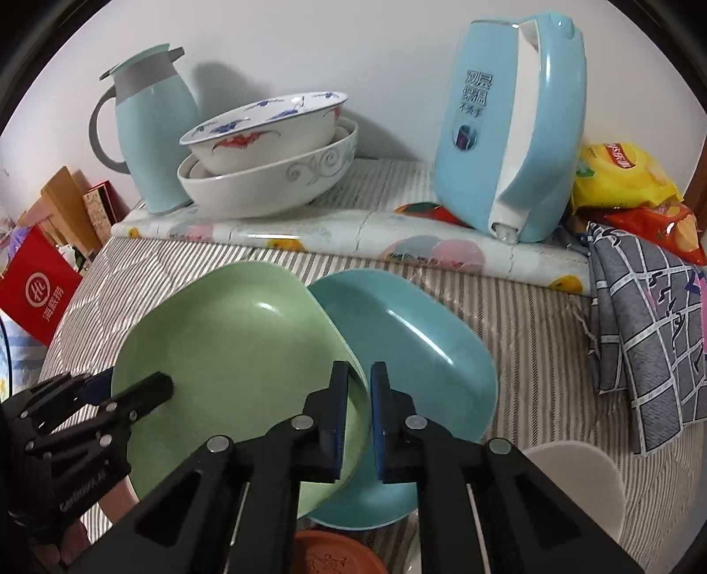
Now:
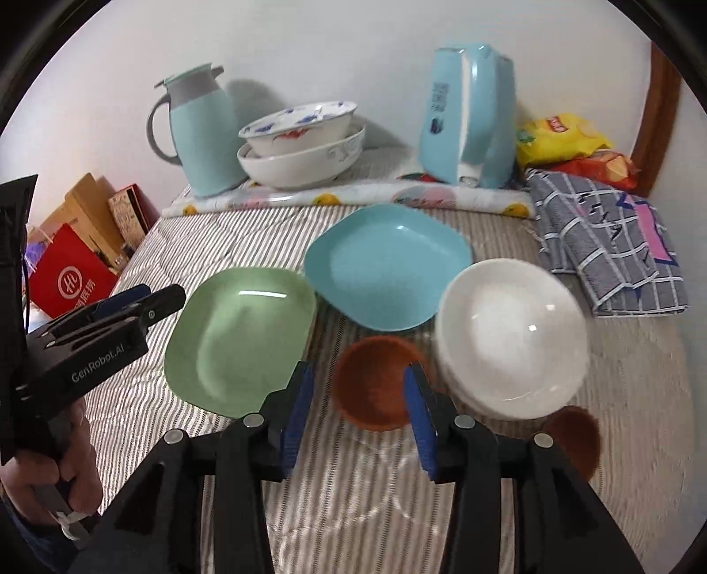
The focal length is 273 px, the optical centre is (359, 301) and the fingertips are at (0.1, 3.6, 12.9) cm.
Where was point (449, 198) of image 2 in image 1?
[473, 261]
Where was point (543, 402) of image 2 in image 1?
out of view
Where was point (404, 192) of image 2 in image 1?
[403, 245]
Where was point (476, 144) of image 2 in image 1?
[530, 177]
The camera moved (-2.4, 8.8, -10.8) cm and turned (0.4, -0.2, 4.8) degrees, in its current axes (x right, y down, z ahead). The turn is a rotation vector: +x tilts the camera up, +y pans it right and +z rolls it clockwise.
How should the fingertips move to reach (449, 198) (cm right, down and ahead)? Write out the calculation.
In image 1: (473, 261)
Lens distortion: too large to triangulate
Estimated depth ≈ 30.4 cm
Right of the camera ≈ 11.0 cm
Down from the camera ≈ -12.5 cm
Offset = (right, down, depth) - fingertips = (11.0, -12.5, 30.4) - (0.1, 3.6, 12.9) = (10.9, -16.1, 17.5) cm
Would the fingertips close on that exact spot? no
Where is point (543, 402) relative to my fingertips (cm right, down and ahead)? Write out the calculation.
In image 1: out of view, so can't triangulate
Estimated depth ≈ 14.0 cm
Right of the camera ≈ 12.1 cm
Down from the camera ≈ 6.6 cm
Offset = (right, down, depth) - fingertips = (12.1, 6.6, 14.0) - (0.1, 3.6, 12.9) = (12.0, 3.0, 1.1) cm
Would the fingertips close on that exact spot? no
